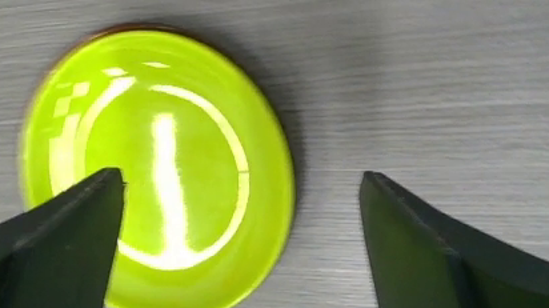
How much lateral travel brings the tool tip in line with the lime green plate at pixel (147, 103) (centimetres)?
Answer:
left 5.0 cm
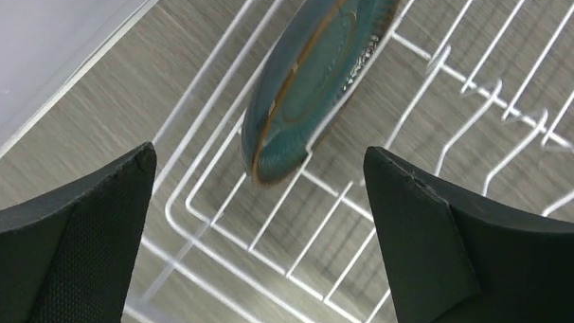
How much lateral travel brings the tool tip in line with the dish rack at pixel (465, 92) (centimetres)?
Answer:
right 14.1 cm
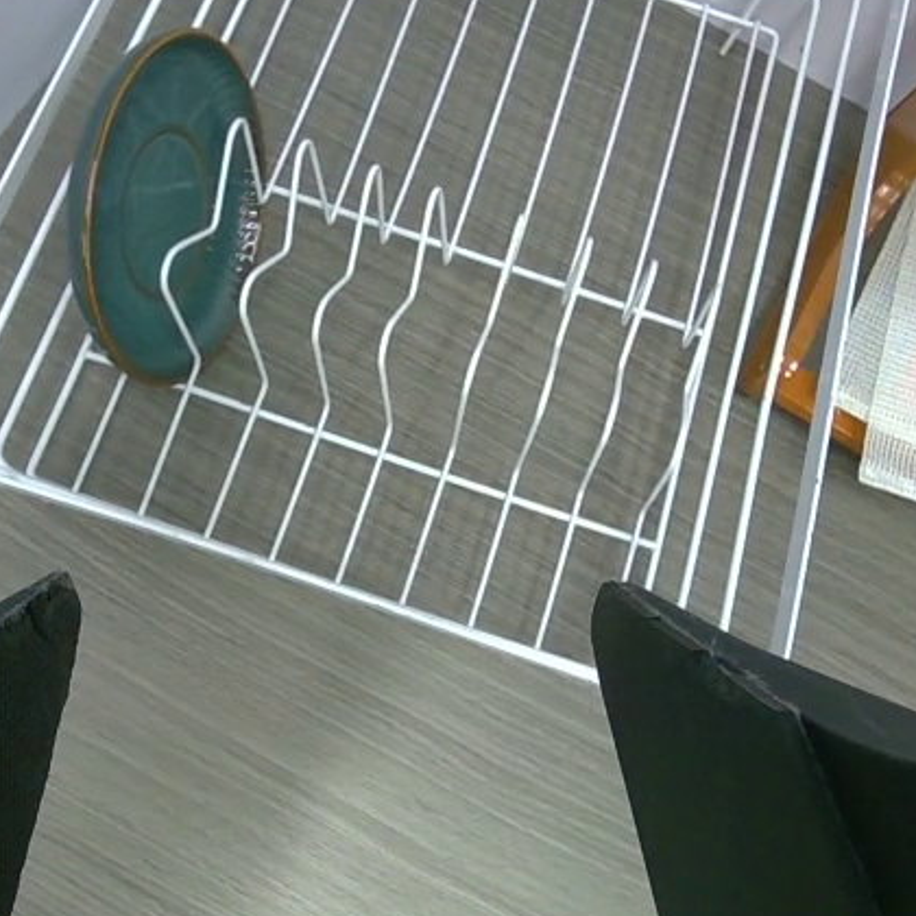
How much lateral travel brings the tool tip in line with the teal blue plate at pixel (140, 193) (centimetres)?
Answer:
left 8.0 cm
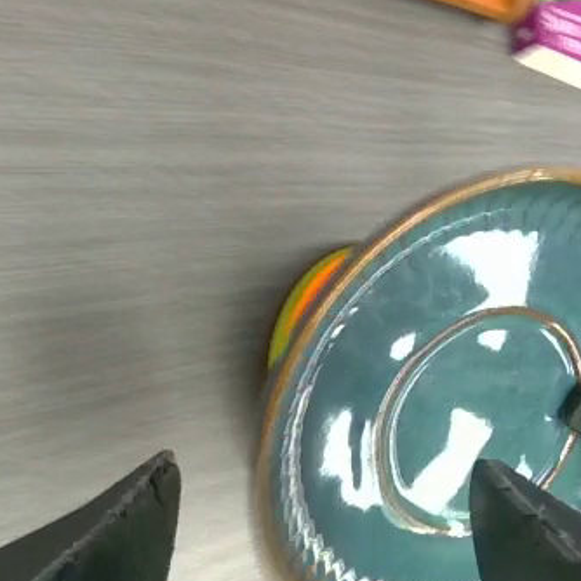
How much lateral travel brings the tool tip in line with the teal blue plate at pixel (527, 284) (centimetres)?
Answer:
right 5.2 cm
